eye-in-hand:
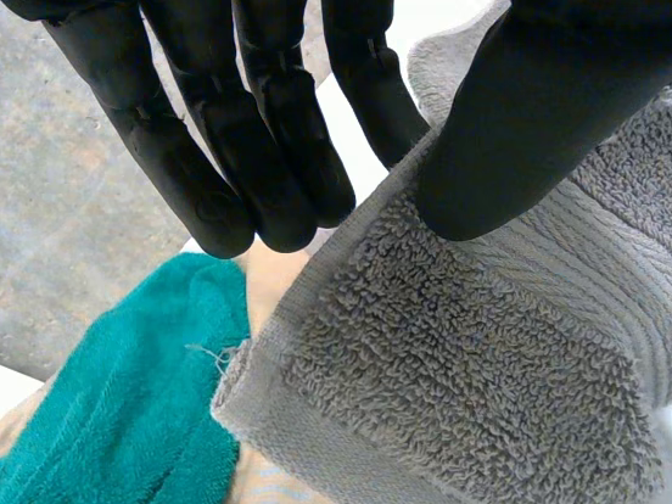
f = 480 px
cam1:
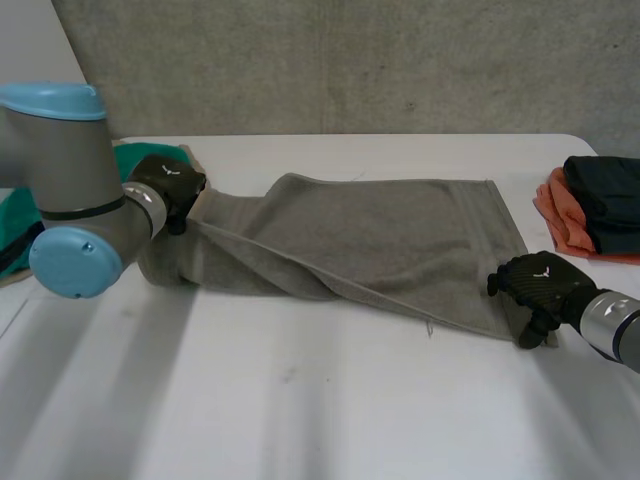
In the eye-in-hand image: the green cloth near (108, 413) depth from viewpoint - 29.1 centimetres
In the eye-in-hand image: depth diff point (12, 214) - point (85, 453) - 24.5 centimetres
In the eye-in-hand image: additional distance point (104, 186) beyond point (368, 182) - 17.0 centimetres
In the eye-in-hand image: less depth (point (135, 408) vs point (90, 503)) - point (90, 503)
